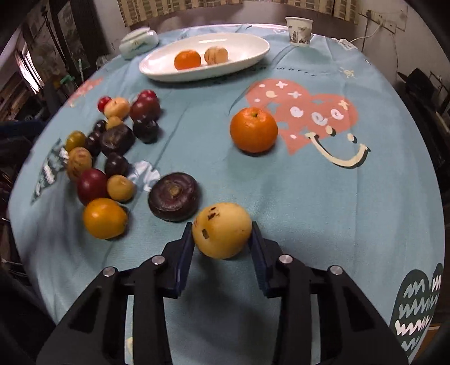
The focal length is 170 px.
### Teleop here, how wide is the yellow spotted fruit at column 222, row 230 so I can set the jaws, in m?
around 0.037 meters

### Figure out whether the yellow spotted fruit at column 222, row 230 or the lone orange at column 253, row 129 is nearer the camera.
the yellow spotted fruit

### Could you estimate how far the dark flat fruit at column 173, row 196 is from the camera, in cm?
around 12.8 centimeters

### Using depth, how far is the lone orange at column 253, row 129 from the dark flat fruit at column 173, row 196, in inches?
around 3.3 inches

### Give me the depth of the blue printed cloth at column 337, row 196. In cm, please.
around 12.9 centimeters

